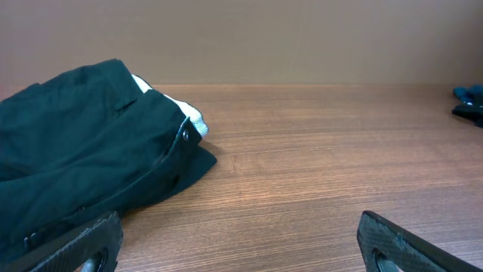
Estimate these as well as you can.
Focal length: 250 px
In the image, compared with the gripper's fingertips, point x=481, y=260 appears lower.
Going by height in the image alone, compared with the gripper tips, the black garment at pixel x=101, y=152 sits higher.
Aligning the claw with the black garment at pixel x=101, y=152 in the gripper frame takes 151 mm to the left and 58 mm down.
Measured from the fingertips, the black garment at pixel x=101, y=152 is 225 mm away.
